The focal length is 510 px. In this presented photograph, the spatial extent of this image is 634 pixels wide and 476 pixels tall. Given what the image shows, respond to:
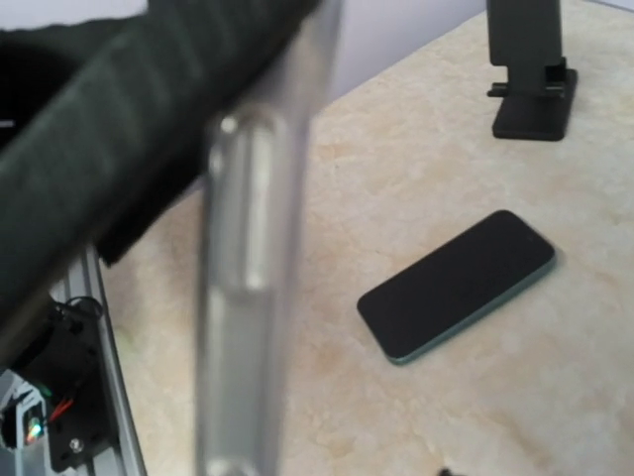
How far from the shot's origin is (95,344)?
472mm

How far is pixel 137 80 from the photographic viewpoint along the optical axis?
48mm

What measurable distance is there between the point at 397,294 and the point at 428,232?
7.1 cm

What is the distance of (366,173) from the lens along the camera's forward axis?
0.508 metres

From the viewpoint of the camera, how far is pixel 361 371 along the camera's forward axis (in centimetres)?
35.5

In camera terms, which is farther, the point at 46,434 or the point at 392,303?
the point at 46,434

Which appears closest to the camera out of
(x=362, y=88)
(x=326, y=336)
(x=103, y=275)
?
(x=326, y=336)

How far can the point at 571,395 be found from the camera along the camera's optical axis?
284 millimetres

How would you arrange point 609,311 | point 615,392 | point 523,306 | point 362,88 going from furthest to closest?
point 362,88 > point 523,306 > point 609,311 > point 615,392

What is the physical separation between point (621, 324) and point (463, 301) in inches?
4.33

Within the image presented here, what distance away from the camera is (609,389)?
275 mm

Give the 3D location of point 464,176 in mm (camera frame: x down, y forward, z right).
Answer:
(-57, 450, 139)

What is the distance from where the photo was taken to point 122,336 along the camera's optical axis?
48.0cm

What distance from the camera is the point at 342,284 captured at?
1.374 ft

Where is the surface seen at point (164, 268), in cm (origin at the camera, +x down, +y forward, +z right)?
(3.2, 52.8, -15.7)

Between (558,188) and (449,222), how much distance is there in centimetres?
9.7

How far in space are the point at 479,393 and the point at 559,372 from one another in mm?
53

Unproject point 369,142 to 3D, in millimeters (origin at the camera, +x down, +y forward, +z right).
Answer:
(-104, 541, 63)

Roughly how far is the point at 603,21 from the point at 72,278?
2.374ft

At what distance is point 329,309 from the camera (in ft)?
1.330

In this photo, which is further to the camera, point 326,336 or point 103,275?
point 103,275

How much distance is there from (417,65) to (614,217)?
34.7cm

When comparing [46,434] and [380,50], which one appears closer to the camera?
[46,434]
